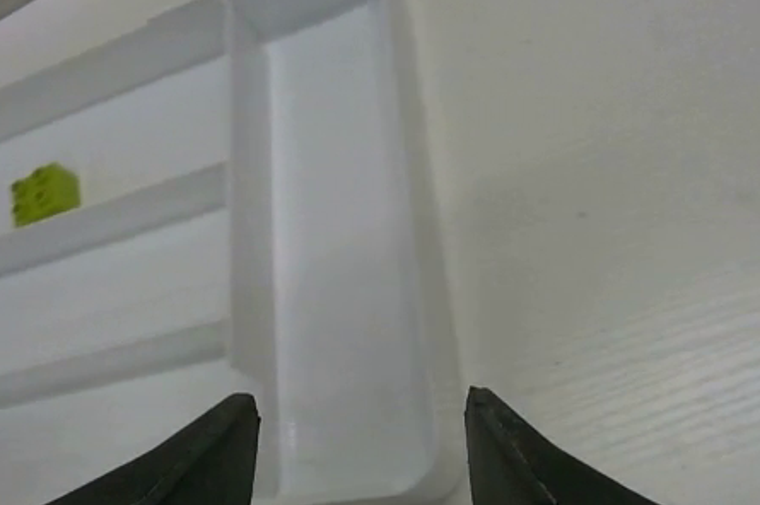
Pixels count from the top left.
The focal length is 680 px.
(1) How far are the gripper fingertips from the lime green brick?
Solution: 29.8 cm
